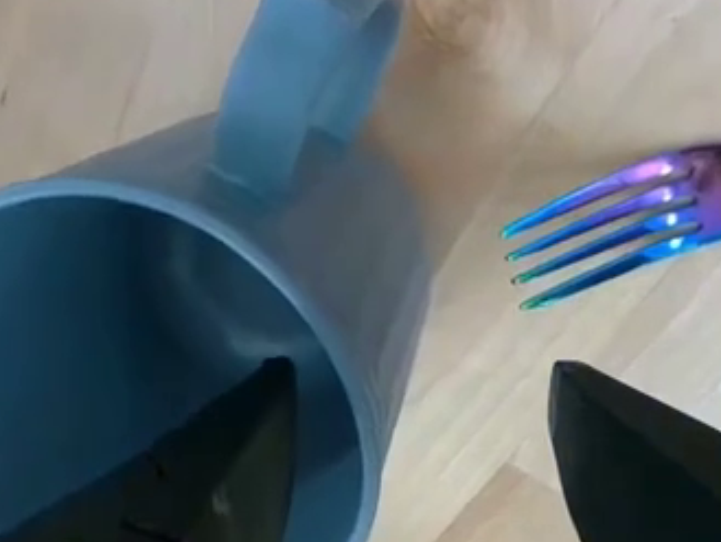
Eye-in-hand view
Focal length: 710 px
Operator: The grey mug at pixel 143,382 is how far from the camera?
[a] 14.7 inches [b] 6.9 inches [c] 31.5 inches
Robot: b
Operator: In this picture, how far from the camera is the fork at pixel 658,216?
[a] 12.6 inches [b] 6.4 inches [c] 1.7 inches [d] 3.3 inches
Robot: b
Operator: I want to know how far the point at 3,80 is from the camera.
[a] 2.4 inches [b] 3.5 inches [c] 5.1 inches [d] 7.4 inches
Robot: d
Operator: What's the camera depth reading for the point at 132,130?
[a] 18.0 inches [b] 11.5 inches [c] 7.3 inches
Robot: c
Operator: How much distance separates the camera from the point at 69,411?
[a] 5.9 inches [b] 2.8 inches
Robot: a
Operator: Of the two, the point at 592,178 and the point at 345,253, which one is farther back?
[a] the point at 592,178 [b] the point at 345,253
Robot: a
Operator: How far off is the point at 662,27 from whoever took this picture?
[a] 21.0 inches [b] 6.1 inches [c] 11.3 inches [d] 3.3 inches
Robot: b
